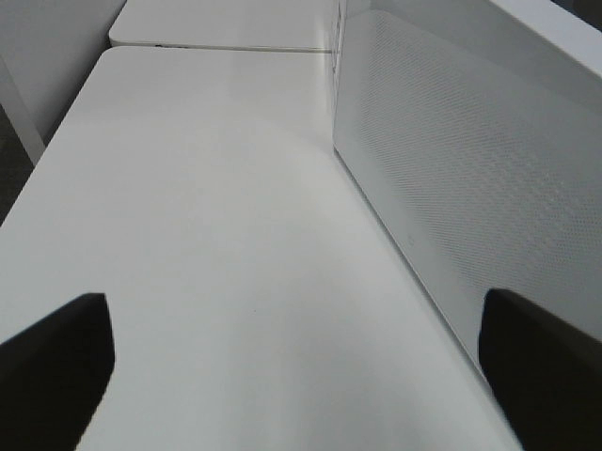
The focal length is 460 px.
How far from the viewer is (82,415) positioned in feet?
0.343

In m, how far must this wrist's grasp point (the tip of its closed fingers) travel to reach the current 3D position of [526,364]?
0.053

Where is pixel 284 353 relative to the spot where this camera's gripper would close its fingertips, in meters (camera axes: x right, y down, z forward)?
(-0.010, 0.071, 0.199)

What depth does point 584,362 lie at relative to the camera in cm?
8.4

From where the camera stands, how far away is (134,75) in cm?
56.6

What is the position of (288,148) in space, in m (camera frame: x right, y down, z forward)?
(-0.011, -0.058, 0.475)

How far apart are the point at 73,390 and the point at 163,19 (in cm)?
66.1

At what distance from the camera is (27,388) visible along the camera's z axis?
85mm

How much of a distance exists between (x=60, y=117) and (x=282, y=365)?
0.409 meters

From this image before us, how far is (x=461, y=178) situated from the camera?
29.4 centimetres

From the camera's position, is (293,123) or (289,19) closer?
(293,123)

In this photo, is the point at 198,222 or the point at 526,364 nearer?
the point at 526,364

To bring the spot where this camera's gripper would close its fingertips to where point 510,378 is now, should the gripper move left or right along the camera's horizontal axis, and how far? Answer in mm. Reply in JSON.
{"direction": "right", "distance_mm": 49}

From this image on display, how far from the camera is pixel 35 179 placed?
1.442 feet

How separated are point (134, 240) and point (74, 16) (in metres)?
0.350

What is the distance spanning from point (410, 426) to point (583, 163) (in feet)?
0.608

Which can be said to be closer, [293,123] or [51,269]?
[51,269]

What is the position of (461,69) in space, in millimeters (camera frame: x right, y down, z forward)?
(94, -78, 270)

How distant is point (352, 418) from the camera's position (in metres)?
0.291

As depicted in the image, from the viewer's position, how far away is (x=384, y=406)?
29.6cm

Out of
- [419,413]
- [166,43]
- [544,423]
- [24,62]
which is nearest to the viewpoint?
[544,423]

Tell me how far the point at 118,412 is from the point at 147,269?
11.0 centimetres

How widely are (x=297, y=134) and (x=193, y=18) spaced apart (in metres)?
0.303

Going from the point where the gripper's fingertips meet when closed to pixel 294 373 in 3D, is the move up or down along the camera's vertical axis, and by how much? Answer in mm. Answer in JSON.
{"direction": "down", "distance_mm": 80}

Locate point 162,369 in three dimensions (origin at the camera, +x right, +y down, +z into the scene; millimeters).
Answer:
(-92, 111, 314)

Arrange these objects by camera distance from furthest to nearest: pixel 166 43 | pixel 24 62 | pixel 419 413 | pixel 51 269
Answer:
pixel 166 43, pixel 24 62, pixel 51 269, pixel 419 413

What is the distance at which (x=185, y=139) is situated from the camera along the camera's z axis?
481 millimetres
